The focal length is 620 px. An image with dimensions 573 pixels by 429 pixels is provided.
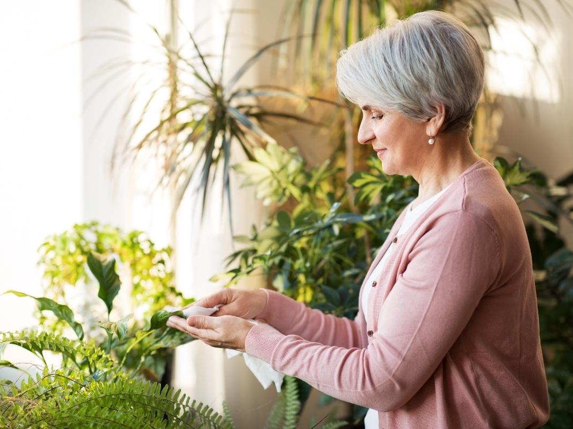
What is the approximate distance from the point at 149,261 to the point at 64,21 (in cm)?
94

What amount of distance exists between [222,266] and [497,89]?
80.5 inches

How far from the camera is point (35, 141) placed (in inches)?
88.0

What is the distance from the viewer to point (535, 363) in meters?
1.14

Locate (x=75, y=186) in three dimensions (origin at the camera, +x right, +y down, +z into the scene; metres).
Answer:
(-0.79, -0.10, 2.33)

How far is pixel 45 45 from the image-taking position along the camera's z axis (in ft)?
7.26

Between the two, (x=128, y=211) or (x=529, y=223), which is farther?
(x=529, y=223)

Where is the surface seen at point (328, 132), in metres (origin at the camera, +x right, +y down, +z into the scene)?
(0.20, -0.38, 2.86)

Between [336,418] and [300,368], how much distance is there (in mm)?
1670

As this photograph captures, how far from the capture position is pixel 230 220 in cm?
182

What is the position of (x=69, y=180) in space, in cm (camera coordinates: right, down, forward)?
(-81, -13, 233)

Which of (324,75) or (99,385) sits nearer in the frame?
(99,385)

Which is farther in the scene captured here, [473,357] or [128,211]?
[128,211]

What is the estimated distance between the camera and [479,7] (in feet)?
10.8

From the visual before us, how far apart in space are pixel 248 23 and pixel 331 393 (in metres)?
1.59

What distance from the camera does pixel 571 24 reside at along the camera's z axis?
3.23 m

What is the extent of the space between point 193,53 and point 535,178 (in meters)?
1.32

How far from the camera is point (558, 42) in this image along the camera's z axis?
328 centimetres

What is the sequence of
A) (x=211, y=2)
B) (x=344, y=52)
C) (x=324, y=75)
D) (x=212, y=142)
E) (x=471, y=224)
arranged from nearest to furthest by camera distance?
(x=471, y=224) → (x=344, y=52) → (x=212, y=142) → (x=211, y=2) → (x=324, y=75)

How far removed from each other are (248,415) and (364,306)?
1.07 metres

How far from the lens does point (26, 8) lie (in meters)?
2.16

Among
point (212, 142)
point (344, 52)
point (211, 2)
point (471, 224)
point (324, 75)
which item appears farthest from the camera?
point (324, 75)

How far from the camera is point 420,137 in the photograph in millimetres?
1161
